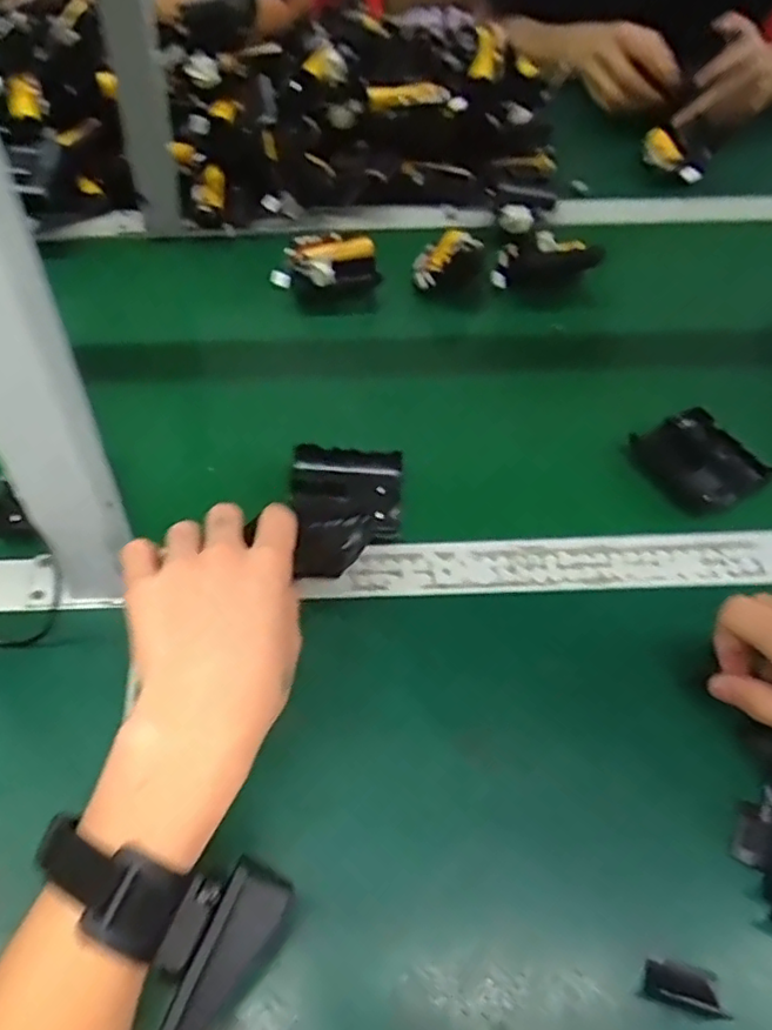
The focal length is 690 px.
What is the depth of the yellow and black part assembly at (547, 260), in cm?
64.3
